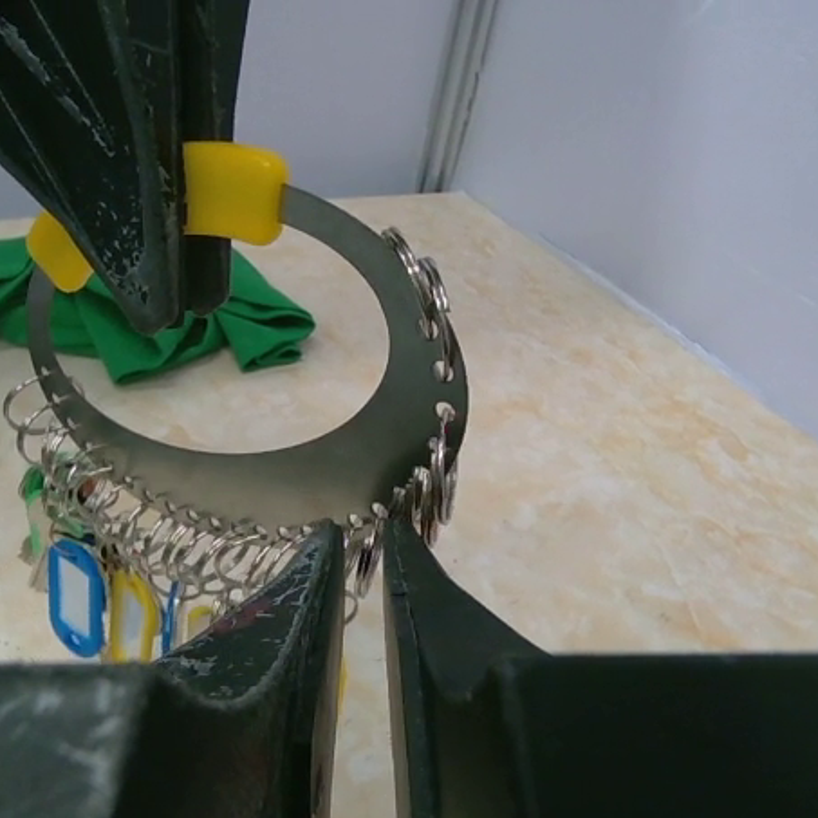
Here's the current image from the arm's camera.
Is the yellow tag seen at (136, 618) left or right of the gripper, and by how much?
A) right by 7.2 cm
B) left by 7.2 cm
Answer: B
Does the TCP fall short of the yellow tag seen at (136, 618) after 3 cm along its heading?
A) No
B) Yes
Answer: A
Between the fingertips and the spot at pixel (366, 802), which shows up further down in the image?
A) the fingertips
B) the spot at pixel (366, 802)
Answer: B
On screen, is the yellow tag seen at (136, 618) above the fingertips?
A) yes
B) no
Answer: B
